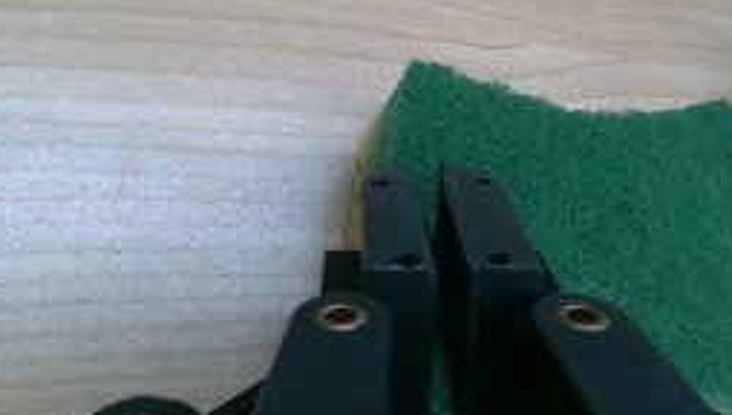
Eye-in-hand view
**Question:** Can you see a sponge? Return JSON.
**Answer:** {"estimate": true}

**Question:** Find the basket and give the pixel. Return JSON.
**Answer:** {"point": null}

